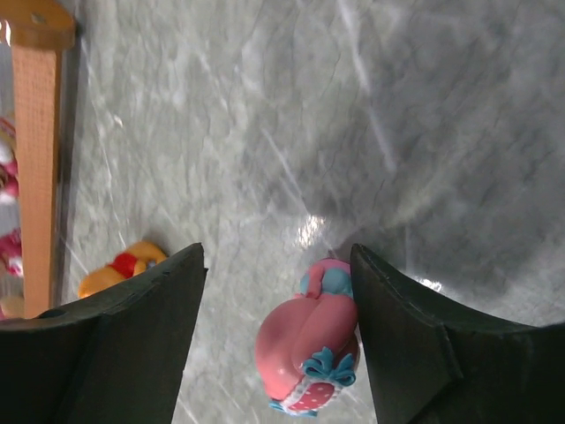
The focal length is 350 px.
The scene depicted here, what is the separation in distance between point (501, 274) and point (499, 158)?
43 millimetres

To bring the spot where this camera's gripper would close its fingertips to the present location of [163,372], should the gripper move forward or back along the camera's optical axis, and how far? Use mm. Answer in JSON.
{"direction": "back", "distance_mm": 48}

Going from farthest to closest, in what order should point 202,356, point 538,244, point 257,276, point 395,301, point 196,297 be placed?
point 202,356, point 257,276, point 196,297, point 538,244, point 395,301

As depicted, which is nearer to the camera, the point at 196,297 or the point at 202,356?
the point at 196,297

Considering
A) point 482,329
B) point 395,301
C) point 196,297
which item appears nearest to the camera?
point 482,329

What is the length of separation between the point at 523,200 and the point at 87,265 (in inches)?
12.04

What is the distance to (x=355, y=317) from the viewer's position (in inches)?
5.03

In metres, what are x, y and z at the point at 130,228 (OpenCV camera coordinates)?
(-0.108, 0.012, 0.233)

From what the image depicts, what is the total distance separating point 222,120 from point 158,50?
0.152 feet

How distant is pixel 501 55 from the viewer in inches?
3.94

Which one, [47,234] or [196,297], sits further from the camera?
[47,234]

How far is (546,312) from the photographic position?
121 millimetres

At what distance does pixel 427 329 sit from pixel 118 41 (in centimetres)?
19.0

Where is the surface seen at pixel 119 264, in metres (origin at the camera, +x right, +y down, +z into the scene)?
(-0.101, 0.032, 0.206)

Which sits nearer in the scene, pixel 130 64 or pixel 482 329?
pixel 482 329

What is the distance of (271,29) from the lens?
0.132 metres

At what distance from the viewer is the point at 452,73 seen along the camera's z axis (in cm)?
10.8

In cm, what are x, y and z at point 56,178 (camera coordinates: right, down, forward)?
(-15.6, -2.1, 23.0)

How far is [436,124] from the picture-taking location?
116 millimetres

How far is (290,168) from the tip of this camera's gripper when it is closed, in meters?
0.037

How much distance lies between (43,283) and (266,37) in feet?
0.955

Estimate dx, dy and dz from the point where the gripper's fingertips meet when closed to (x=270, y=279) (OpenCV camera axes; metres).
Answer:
(-0.005, 0.018, 0.035)

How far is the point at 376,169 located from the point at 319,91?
0.037 m

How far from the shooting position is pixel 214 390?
262mm

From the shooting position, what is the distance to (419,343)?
2.73 inches

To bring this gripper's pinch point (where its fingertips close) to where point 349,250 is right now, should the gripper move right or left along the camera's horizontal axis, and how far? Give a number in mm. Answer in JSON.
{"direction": "right", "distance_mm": 31}

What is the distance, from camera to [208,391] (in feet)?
0.874
